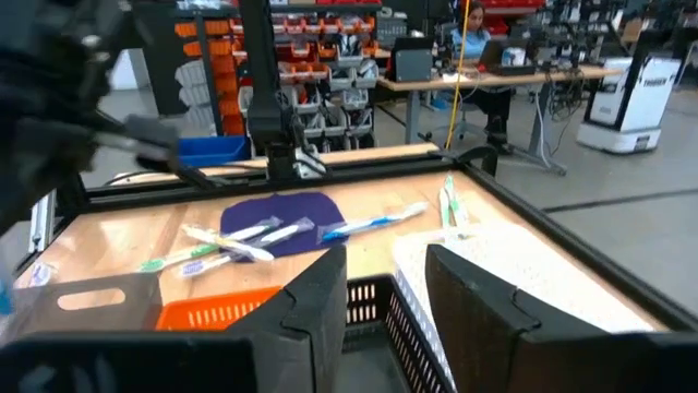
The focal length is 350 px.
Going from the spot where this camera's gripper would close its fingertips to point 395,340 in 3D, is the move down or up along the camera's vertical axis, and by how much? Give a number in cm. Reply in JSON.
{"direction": "down", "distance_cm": 12.1}

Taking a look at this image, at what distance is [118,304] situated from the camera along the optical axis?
333 mm

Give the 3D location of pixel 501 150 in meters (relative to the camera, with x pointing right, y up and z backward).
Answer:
(1.349, 0.427, -3.145)

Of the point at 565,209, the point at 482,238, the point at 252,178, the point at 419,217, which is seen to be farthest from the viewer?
the point at 565,209

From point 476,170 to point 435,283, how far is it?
0.65 m

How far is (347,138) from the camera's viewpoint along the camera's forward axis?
92.07 inches

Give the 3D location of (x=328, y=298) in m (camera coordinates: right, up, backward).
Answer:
(-0.004, -0.020, -0.070)

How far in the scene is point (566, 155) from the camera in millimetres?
3145

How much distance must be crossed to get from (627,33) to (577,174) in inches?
79.84

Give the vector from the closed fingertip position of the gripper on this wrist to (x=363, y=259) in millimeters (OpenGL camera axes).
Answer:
(7, -65, -371)

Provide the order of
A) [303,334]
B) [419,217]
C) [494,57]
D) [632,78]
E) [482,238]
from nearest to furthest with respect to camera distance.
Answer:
[303,334] < [482,238] < [419,217] < [494,57] < [632,78]

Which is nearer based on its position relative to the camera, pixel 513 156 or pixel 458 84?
pixel 458 84

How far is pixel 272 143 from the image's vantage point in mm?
646

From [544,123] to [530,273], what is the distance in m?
2.92

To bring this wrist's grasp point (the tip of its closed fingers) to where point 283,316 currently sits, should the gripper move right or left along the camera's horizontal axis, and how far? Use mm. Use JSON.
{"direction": "left", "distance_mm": 23}

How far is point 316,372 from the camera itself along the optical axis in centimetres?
6.1

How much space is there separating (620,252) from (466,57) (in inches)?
71.50

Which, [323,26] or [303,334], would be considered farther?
[323,26]

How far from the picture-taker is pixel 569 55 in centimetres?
268.7

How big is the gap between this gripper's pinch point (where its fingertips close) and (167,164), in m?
0.22

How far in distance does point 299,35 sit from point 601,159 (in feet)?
9.02

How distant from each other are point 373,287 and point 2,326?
340 millimetres

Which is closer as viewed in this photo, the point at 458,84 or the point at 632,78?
the point at 458,84

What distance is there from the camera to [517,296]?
7.0 centimetres

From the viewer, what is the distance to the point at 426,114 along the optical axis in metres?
4.00

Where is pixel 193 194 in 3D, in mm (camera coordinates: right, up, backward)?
(-286, 5, -638)

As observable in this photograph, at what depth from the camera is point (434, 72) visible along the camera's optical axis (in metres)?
2.39
